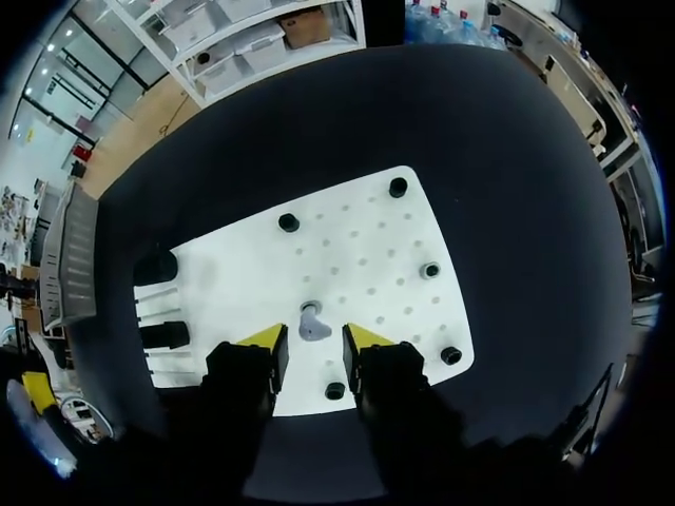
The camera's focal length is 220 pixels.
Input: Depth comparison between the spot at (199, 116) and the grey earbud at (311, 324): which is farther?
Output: the spot at (199, 116)
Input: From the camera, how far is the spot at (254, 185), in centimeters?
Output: 18.1 centimeters
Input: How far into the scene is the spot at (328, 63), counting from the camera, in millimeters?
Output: 202 millimeters
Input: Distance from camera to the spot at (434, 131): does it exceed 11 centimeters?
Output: yep
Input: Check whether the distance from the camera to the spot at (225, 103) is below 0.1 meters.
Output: nope
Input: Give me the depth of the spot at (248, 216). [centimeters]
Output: 17.5 centimeters
